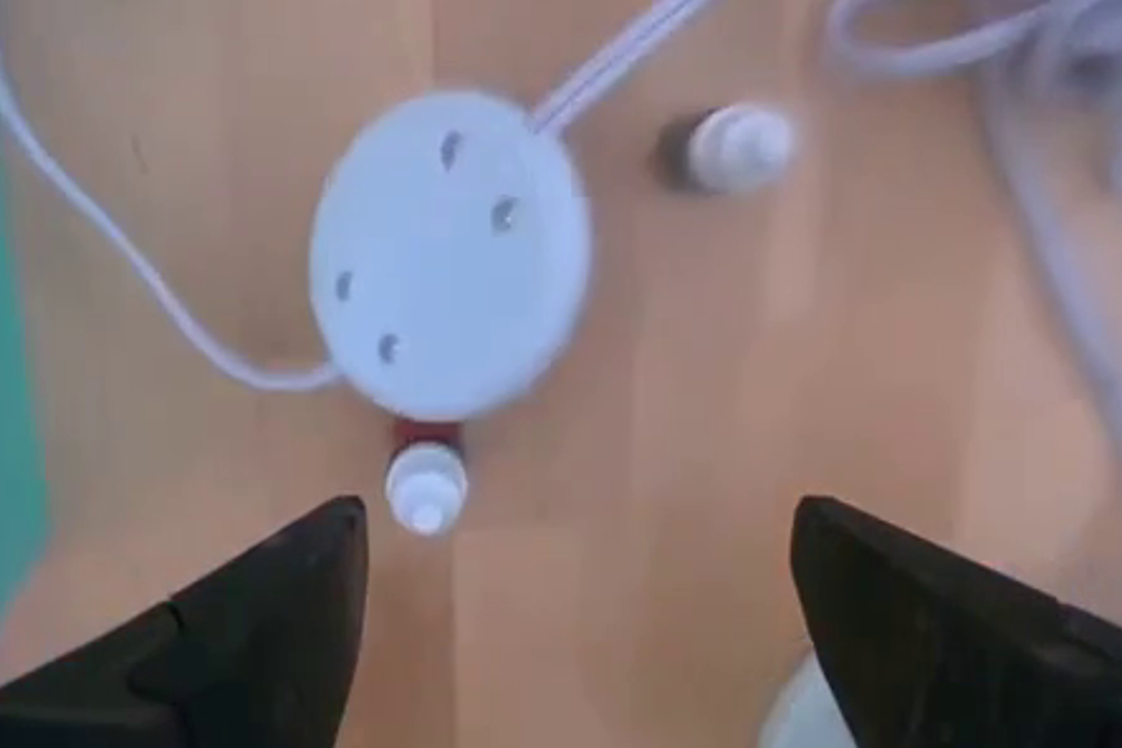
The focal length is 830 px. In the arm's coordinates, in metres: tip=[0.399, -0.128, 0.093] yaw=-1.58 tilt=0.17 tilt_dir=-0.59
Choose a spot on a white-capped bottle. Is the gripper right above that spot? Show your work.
White-capped bottle: at (425, 483)
Where the gripper would land: (495, 394)
Error right in the picture ≈ -0.019 m
Error up in the picture ≈ -0.012 m
Picture right, in the arm's axes = (cos(yaw), sin(yaw)) = (cos(-1.58), sin(-1.58)) = (-0.009, -1.000)
Picture up, in the arm's axes = (-sin(yaw), cos(yaw)) = (1.000, -0.009)
Move = error right * picture right + error up * picture up = -0.019 * (-0.009, -1.000) + (-0.012) * (1.000, -0.009) = (-0.012, 0.019) m
Target = tip + move = (0.399, -0.128) + (-0.012, 0.019) = (0.387, -0.109) m
Length of the move = sqrt((-0.012)^2 + 0.019^2) = 0.022 m
Lined up (within 0.02 m)? 0.022 >= 0.02, so no
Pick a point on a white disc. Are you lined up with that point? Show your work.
White disc: at (448, 253)
Where the gripper would land: (495, 394)
Error right in the picture ≈ -0.013 m
Error up in the picture ≈ 0.037 m
Picture right, in the arm's axes = (cos(yaw), sin(yaw)) = (cos(-1.58), sin(-1.58)) = (-0.009, -1.000)
Picture up, in the arm's axes = (-sin(yaw), cos(yaw)) = (1.000, -0.009)
Move = error right * picture right + error up * picture up = -0.013 * (-0.009, -1.000) + 0.037 * (1.000, -0.009) = (0.037, 0.013) m
Target = tip + move = (0.399, -0.128) + (0.037, 0.013) = (0.436, -0.115) m
Length of the move = sqrt(0.037^2 + 0.013^2) = 0.039 m
Lined up (within 0.02 m)? 0.039 >= 0.02, so no
